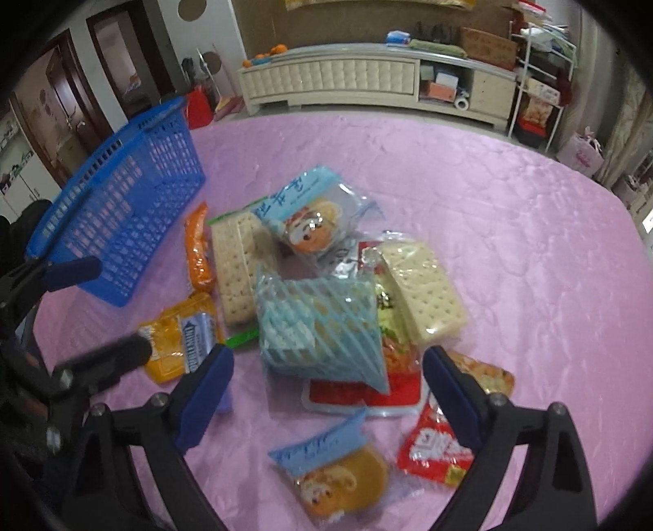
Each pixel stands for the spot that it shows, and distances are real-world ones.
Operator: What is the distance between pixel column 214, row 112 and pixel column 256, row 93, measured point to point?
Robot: 47.1 centimeters
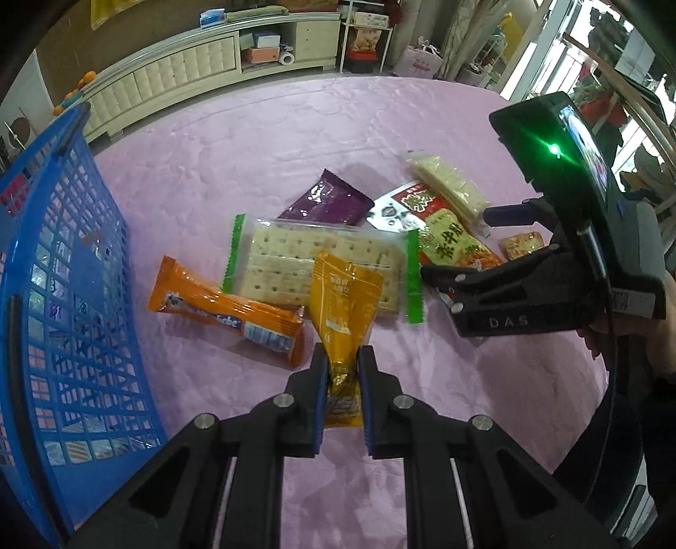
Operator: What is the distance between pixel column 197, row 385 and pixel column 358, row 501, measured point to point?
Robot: 12.8 centimeters
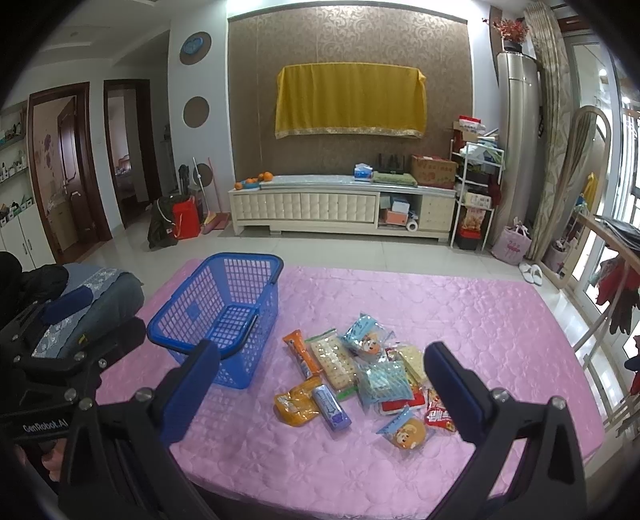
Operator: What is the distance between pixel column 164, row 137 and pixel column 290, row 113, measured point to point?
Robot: 205.3 centimeters
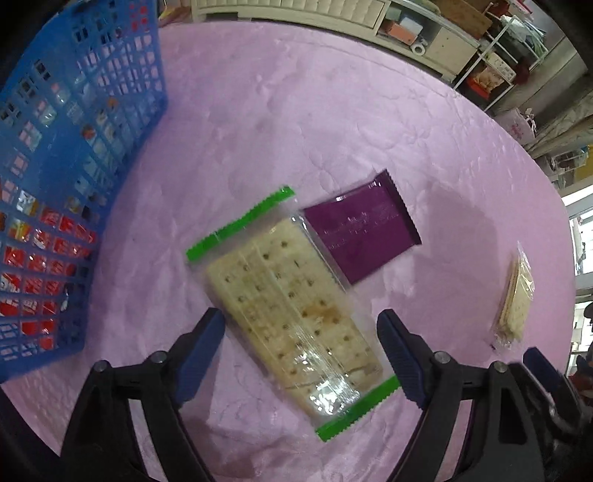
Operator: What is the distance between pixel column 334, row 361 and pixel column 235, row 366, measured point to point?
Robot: 5.6 centimeters
